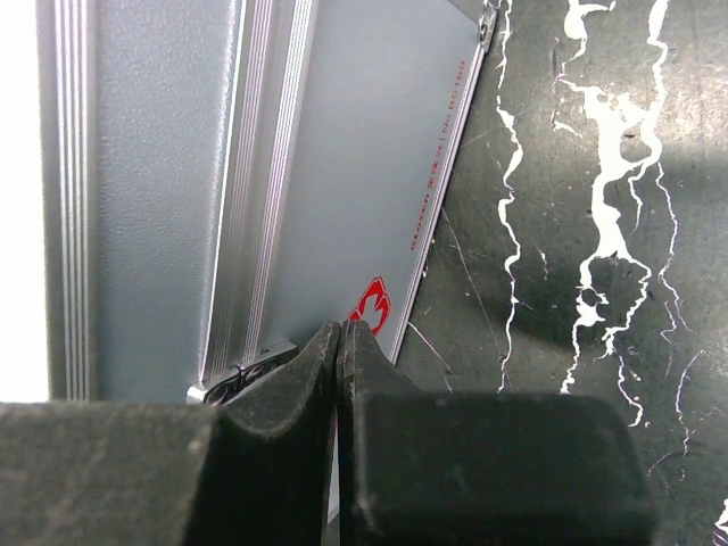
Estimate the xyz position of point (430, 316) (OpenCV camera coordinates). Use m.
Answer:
(0.031, 0.019, 0.214)

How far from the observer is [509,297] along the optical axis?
192 mm

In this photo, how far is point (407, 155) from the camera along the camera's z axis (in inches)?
6.13

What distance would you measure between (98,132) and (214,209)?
27 millimetres

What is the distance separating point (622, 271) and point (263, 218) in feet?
0.447

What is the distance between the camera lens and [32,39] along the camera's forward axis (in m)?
0.062

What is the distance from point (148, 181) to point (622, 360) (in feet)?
0.577

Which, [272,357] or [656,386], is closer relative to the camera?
[272,357]

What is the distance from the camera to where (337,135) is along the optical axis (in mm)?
122

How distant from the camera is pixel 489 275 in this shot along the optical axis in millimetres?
195

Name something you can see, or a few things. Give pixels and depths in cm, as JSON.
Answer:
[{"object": "small metal fitting", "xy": [245, 371], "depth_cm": 11.4}]

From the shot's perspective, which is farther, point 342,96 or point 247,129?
point 342,96

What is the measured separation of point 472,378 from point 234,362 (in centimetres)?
12.9

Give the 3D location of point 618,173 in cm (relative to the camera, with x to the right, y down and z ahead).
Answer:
(9.2, -3.8, 16.1)

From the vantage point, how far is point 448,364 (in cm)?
21.4

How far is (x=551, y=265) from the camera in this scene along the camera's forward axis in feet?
0.593

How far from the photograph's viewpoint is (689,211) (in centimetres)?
15.3

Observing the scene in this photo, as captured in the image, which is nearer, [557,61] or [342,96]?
[342,96]
